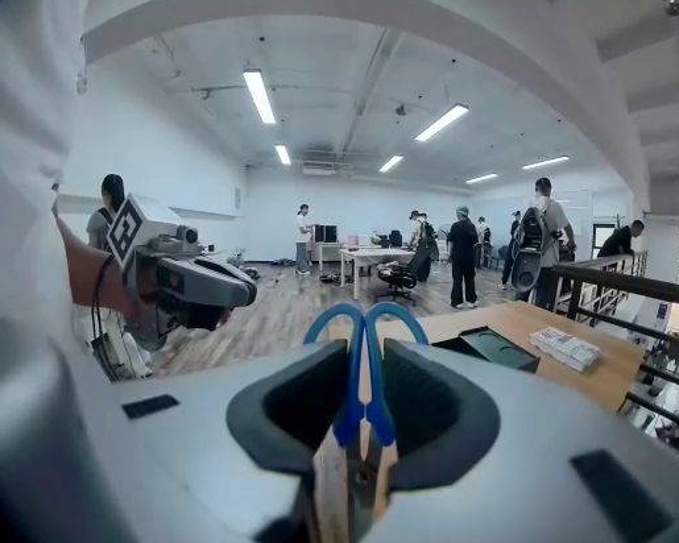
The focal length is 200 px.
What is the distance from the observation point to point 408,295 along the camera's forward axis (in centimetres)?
316.0

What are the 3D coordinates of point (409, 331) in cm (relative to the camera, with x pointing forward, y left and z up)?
(78.5, -28.3, -25.4)

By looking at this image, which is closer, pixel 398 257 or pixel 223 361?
pixel 223 361

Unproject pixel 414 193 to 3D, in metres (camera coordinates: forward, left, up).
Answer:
(5.701, -2.372, 2.487)

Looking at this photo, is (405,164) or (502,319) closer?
(502,319)

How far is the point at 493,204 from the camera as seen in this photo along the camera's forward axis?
5035mm

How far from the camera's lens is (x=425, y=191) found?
5.697 meters

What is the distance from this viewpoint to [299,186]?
18.194 ft

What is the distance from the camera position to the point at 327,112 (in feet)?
10.248

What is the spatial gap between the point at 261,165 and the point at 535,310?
661.1 centimetres

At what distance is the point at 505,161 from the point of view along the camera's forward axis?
434.1cm

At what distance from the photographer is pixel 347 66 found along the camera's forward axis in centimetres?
188.8

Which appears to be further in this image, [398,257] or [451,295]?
[398,257]

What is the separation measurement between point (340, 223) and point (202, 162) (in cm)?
385.9

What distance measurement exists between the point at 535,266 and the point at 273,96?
4420 mm

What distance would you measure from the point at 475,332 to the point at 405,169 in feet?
20.074

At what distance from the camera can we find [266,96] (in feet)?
6.144

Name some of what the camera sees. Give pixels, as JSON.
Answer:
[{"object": "scissors", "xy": [355, 390]}]
